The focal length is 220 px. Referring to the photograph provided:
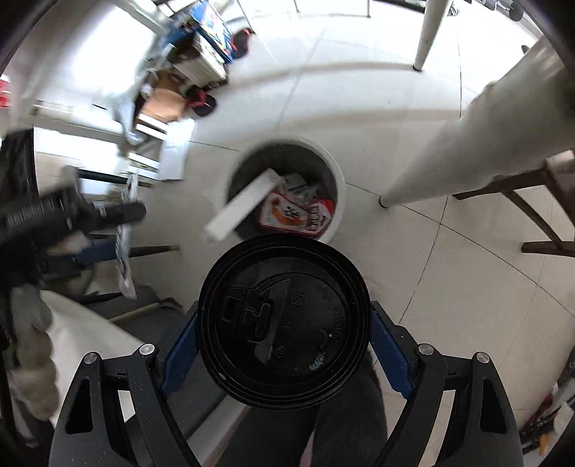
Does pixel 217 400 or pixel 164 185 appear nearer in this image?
pixel 217 400

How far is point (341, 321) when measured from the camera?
3.93 inches

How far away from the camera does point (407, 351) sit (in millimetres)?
68

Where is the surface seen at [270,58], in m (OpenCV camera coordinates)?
(-0.058, -0.740, 0.653)

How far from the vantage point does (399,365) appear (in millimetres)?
67

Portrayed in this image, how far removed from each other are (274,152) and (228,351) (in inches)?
16.69

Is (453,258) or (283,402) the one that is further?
(453,258)

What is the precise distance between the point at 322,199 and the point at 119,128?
0.91 meters

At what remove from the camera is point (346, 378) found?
0.286 ft

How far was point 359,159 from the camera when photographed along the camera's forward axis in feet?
1.93

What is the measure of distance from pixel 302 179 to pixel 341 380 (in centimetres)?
46.4

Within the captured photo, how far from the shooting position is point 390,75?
1.767ft

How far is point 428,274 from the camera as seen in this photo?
541 mm

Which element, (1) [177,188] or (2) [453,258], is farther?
(1) [177,188]

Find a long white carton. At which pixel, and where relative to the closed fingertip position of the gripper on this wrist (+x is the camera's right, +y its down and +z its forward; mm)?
[241, 205], offset (-80, -107, 264)

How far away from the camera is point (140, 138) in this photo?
2.466 ft

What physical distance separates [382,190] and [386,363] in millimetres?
587

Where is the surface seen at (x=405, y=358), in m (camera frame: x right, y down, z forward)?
(0.045, 0.043, 0.065)

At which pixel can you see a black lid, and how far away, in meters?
[284, 323], 0.100 meters
